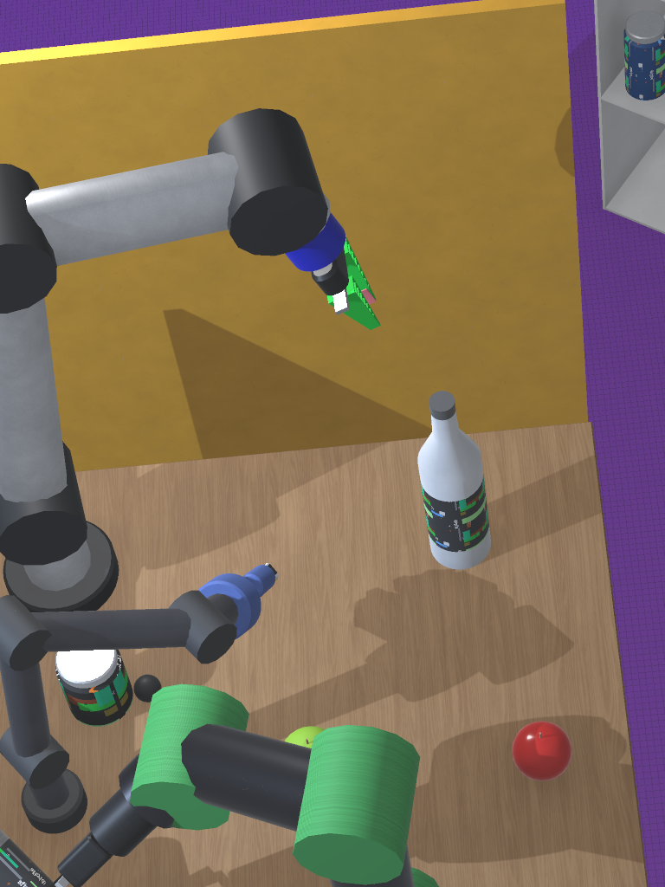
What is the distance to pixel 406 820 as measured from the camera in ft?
8.080

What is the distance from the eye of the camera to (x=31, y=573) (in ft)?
10.324

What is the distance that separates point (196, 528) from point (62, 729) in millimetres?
321

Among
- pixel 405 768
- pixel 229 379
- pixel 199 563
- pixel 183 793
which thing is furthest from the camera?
pixel 229 379

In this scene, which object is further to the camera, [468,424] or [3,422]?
[468,424]

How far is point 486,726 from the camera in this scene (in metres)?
3.020

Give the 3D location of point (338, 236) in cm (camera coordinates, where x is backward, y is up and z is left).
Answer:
(-281.9, 22.9, -0.7)

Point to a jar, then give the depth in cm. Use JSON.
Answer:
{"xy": [94, 685], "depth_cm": 300.3}

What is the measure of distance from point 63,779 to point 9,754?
0.093 m

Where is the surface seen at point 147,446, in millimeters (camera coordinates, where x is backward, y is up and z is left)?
(-3776, -5, 275)

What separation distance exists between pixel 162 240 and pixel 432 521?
57.0 cm

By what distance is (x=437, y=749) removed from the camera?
9.871ft

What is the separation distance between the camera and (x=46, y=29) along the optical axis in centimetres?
488.0

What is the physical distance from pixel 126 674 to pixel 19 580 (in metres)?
0.212

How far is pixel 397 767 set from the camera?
246.9 cm

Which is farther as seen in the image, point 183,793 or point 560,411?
point 560,411

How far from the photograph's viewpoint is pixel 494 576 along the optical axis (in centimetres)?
314.0

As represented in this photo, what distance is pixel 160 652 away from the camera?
123.28 inches
